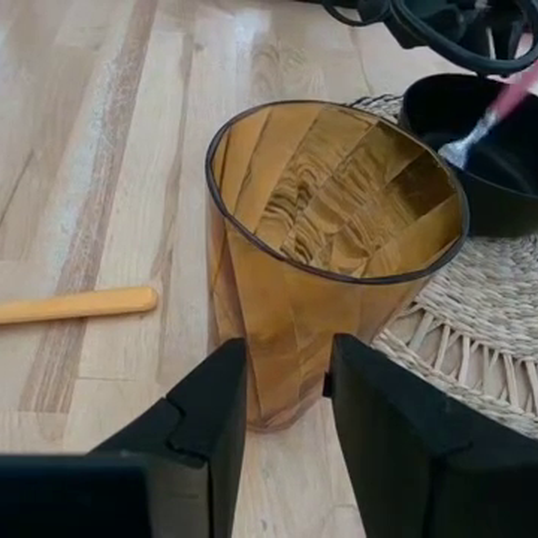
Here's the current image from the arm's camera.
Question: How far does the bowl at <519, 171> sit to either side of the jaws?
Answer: 23.9 cm to the right

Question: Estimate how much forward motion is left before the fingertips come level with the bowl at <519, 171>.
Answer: 33.3 cm

